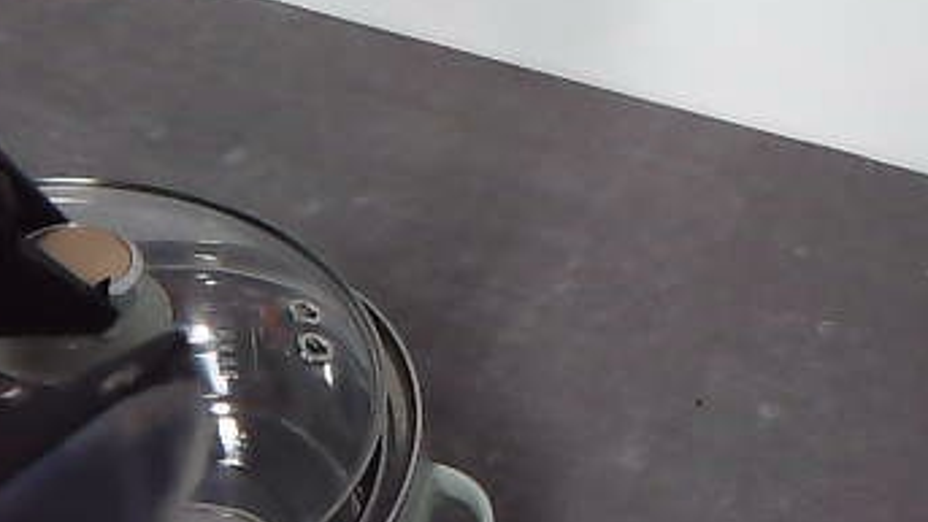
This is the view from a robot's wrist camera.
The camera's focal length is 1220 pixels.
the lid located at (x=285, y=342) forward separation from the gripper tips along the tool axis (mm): 355
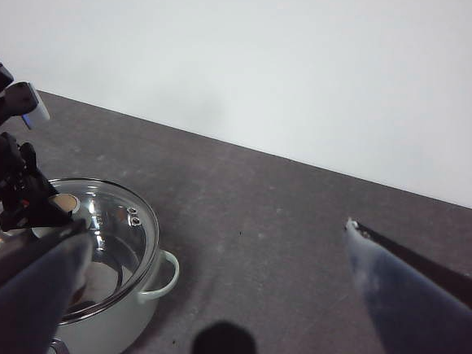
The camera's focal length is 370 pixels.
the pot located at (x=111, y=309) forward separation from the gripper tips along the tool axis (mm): 210
